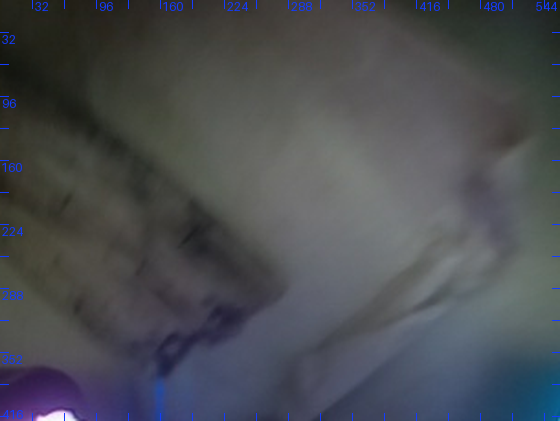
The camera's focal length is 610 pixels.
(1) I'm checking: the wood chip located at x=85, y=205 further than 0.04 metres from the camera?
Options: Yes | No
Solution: Yes
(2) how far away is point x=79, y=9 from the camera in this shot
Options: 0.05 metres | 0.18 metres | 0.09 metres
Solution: 0.09 metres
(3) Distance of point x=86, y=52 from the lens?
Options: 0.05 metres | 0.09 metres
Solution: 0.09 metres
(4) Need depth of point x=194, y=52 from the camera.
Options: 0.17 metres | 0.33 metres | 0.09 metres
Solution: 0.09 metres
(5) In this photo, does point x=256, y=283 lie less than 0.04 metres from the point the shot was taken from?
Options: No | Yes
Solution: No
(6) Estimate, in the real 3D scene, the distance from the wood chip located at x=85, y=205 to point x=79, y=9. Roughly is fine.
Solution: 0.03 metres
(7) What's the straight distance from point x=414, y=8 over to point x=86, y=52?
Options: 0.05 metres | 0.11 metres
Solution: 0.05 metres
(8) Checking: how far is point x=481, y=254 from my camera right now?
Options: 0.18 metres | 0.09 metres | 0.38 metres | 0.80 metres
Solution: 0.09 metres
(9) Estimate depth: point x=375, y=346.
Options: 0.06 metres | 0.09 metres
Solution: 0.09 metres
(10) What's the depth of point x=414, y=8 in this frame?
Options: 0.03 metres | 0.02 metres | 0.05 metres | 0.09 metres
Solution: 0.09 metres
